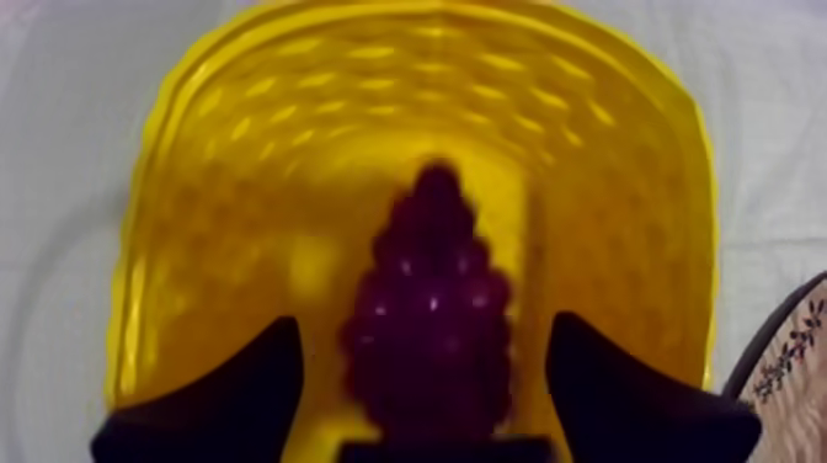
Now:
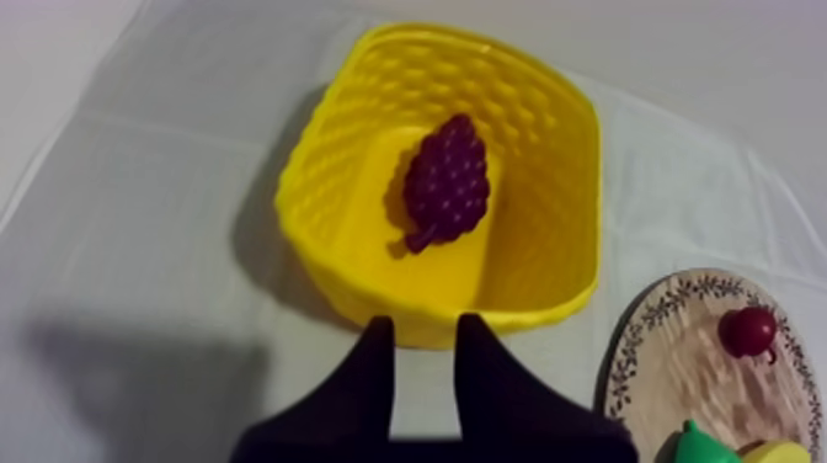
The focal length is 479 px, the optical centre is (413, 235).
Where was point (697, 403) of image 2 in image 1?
out of view
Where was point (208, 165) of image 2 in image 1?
[98, 296]
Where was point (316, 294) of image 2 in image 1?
out of view
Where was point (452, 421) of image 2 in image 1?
out of view
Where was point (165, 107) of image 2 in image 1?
[37, 213]
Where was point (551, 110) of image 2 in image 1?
[600, 96]
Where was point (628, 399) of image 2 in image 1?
out of view
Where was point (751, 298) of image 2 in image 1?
out of view
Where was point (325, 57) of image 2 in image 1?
hidden
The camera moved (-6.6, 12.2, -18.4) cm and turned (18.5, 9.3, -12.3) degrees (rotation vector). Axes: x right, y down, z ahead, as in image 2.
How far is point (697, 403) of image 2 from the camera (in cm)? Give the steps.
Match in image 1: out of view, so can't triangulate
Depth ≈ 36.2 cm
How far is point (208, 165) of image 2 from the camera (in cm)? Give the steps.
Match in image 1: (98, 296)
Lens distortion: too large to triangulate
Depth ≈ 37.8 cm
